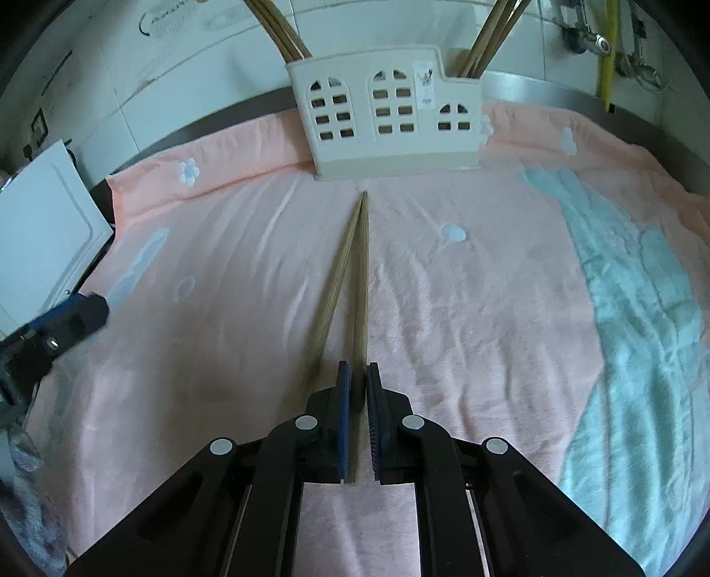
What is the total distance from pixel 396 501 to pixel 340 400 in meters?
0.055

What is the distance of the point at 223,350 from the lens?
0.158 m

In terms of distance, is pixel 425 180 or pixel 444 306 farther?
pixel 425 180

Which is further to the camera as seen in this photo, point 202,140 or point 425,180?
point 202,140

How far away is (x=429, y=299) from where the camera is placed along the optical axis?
158 mm

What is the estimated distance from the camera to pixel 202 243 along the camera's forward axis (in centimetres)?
24.8

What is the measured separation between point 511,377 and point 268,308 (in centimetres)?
15.1

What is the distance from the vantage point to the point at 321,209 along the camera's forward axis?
9.56 inches

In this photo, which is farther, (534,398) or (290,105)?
(290,105)

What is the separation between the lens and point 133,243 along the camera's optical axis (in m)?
0.315

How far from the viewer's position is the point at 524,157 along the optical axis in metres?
0.271

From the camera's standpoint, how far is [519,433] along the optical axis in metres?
0.099

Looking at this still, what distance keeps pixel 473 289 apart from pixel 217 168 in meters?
0.362

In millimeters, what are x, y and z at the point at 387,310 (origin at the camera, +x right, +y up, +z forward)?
(19, -5, 158)

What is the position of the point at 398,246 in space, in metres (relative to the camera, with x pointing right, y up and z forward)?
(0.032, 0.040, 0.192)

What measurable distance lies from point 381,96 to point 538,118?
22.7cm

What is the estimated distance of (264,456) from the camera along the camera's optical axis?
0.207 ft

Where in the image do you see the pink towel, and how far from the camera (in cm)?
(249, 266), 20.7 cm

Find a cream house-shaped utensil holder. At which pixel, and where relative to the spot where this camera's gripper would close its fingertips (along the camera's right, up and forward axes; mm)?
(391,119), offset (35, 215, 94)
